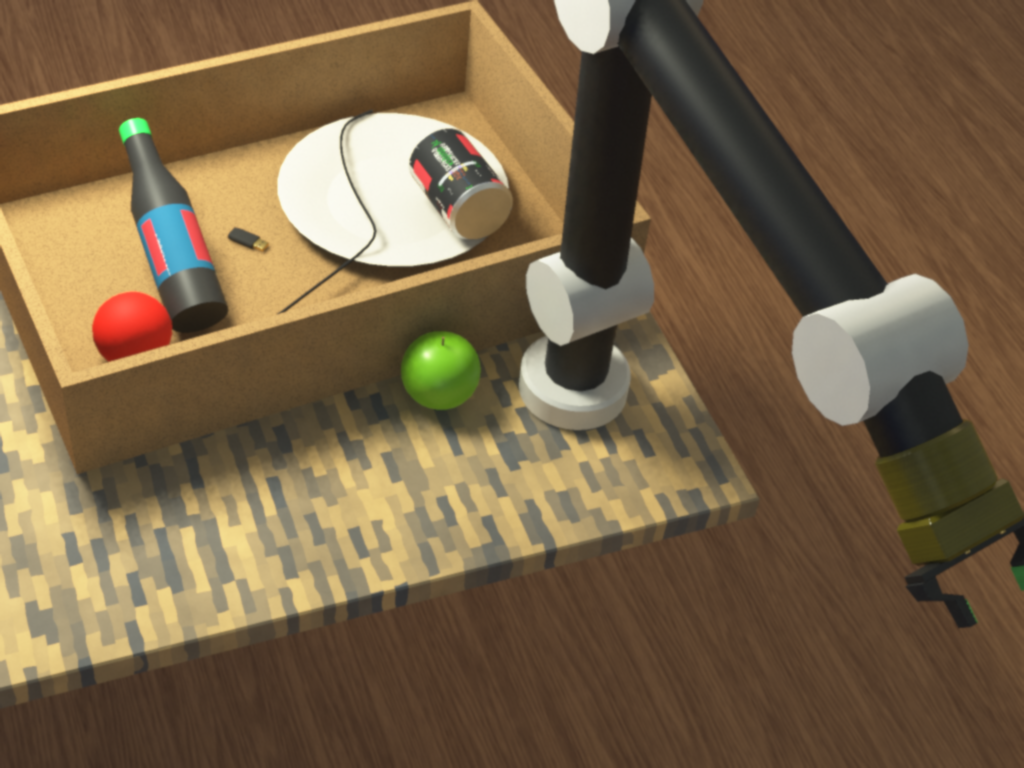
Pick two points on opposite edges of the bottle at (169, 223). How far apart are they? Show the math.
Actual size ≈ 5.8 cm
Endpoints: (139, 234), (194, 215)
Size in pixels = √((194 - 139)² + (234 - 215)²) = 58 px
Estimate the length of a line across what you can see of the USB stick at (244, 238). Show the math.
Actual size ≈ 4.3 cm
Endpoints: (229, 232), (266, 247)
Size in pixels = √((266 - 229)² + (247 - 232)²) = 40 px
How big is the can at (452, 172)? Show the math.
Actual size ≈ 12.6 cm
Endpoints: (425, 136), (495, 230)
Size in pixels = √((495 - 425)² + (230 - 136)²) = 117 px
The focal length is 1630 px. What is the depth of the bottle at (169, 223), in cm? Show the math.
Depth = focal length · actual size / size in pixels = 1630 · 5.8 / 58 = 163.0 cm
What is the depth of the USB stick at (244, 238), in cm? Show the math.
Depth = focal length · actual size / size in pixels = 1630 · 4.3 / 40 = 175.2 cm
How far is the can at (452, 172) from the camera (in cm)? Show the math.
Depth = focal length · actual size / size in pixels = 1630 · 12.6 / 117 = 175.5 cm
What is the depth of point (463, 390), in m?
1.569
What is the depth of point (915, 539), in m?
1.143
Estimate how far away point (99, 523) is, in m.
1.479
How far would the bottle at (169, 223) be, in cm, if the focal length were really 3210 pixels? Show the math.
Depth = focal length · actual size / size in pixels = 3210 · 5.8 / 58 = 321.0 cm
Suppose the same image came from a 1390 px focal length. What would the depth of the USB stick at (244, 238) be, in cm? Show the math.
Depth = focal length · actual size / size in pixels = 1390 · 4.3 / 40 = 149.4 cm
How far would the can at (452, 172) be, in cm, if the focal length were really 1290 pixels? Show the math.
Depth = focal length · actual size / size in pixels = 1290 · 12.6 / 117 = 138.9 cm
